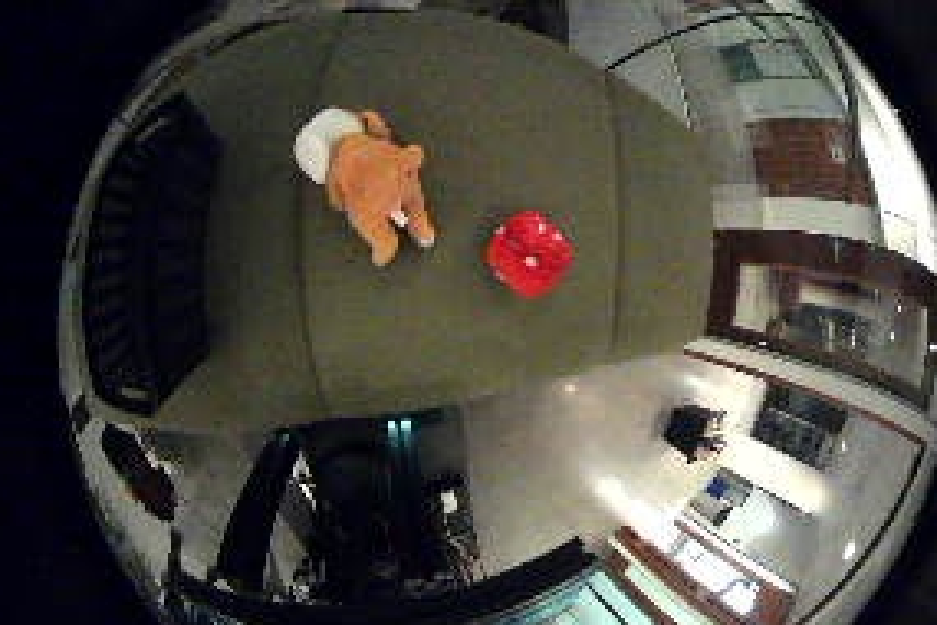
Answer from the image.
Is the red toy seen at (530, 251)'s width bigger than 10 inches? no
